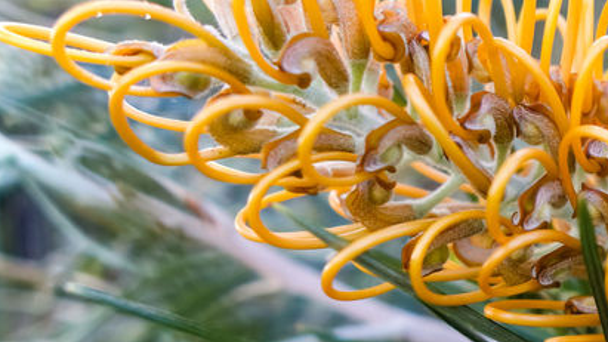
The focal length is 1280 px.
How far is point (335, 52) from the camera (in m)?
0.18
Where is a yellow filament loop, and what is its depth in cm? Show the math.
Location: (119, 9)
Edge pixels: (51, 42), (209, 30)
Apparent span = sqrt((209 - 51)^2 + (42 - 30)^2) = 158 px
Actual span ≈ 2.1 cm
Depth = focal length * actual span / apparent span = 1280 * 2.1 / 158 = 17.0 cm
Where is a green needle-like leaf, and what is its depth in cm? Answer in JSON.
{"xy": [602, 302], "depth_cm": 17.4}
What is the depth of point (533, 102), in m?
0.18
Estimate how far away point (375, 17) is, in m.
0.18
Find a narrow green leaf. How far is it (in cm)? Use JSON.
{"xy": [493, 333], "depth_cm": 17.5}
